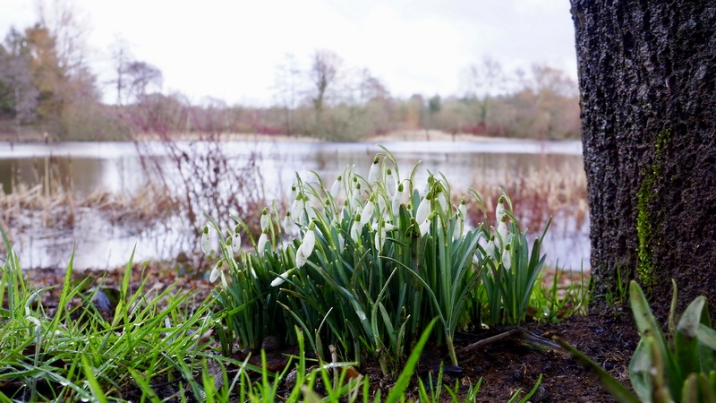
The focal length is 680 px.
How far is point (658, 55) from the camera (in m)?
0.570
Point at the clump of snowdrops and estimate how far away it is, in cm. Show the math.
Position in the image: (370, 266)
Edges: (212, 274), (542, 258)
Span in the image = sqrt((542 - 212)**2 + (274 - 258)**2) = 330 px
Real span ~ 28.0 cm
Distance from the camera = focal length * real span / span in the image = 680 * 28.0 / 330 = 57.7 cm
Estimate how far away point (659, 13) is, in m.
0.566
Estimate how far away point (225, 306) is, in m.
0.598
